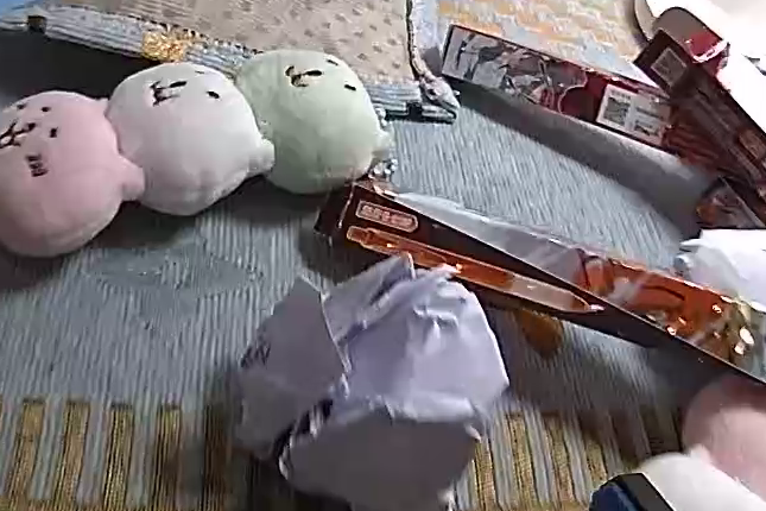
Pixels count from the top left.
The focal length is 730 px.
Operator: What's the range from the camera to the plush toy @ 182,119 (cm)? Just the number.
Robot: 17.9
Operator: Can I get the width of the plush toy @ 182,119 (cm)? Just the number.
Robot: 3.3
